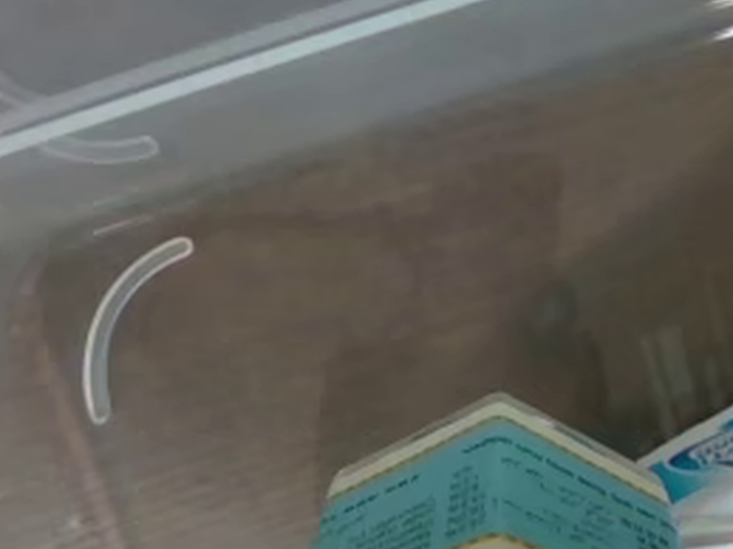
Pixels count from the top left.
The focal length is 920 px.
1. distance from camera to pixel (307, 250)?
144 mm
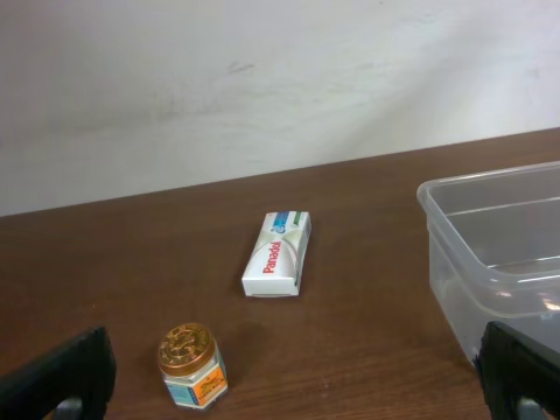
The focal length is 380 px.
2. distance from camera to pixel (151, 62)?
543 mm
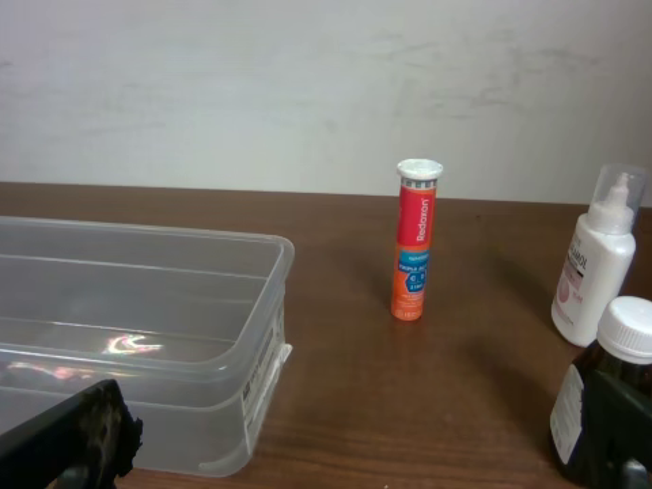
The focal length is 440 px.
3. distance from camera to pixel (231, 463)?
255 mm
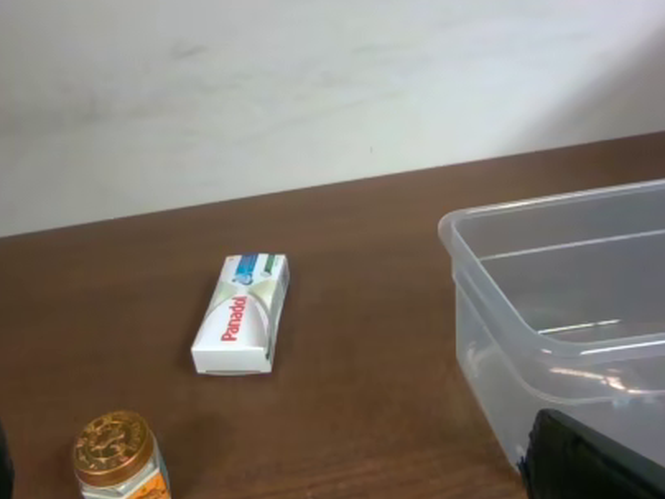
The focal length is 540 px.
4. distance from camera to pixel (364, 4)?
544 mm
